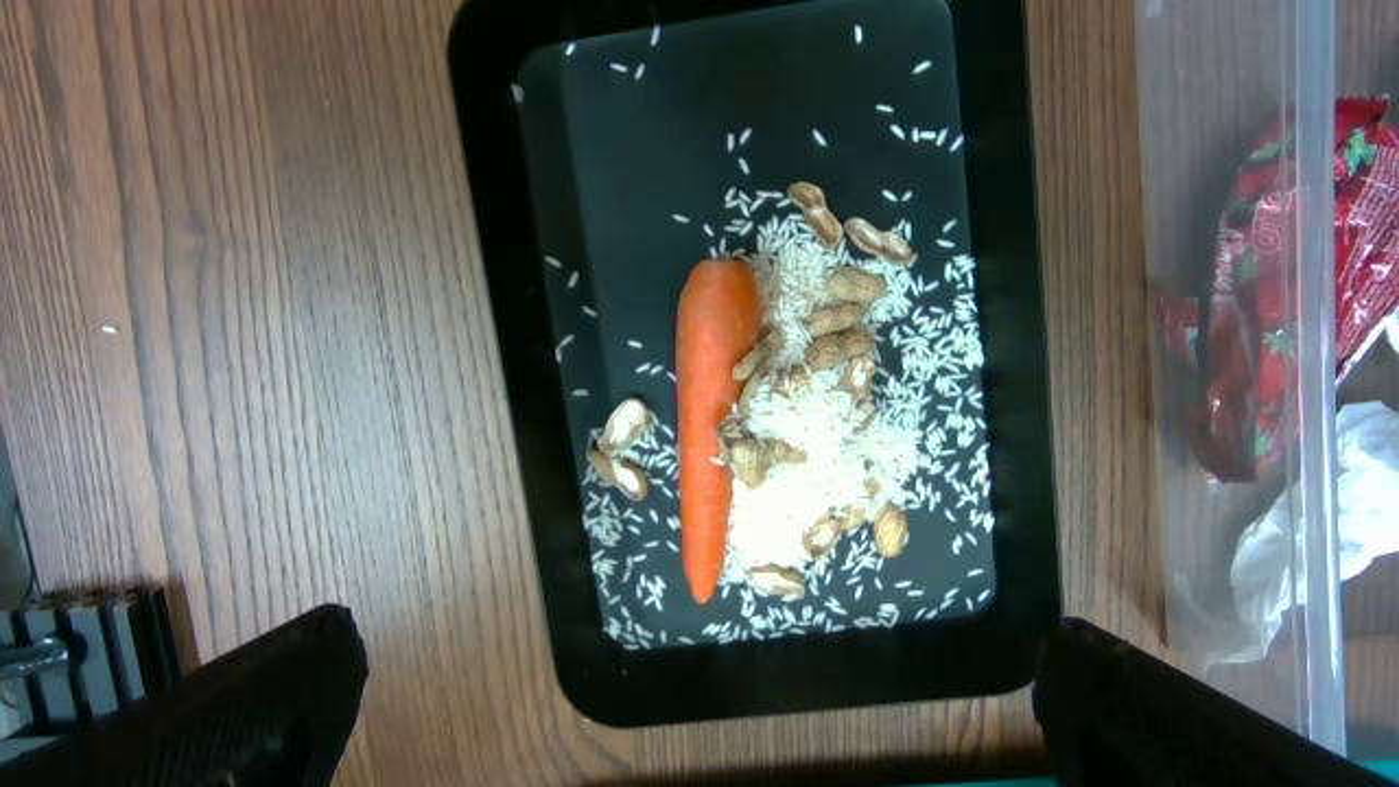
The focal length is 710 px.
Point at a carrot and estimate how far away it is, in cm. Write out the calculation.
Location: (709, 427)
Endpoints: (719, 259), (719, 582)
Apparent span = 582 - 259 = 323 px
Physical span ≈ 12.8 cm
Depth = focal length × physical span / apparent span = 710 × 12.8 / 323 = 28.1 cm
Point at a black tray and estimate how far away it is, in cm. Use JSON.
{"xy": [525, 329], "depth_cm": 28.0}
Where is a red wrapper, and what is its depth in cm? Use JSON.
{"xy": [1268, 298], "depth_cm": 22.7}
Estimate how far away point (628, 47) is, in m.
0.267
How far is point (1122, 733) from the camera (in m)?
0.078
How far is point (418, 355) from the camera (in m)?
0.292
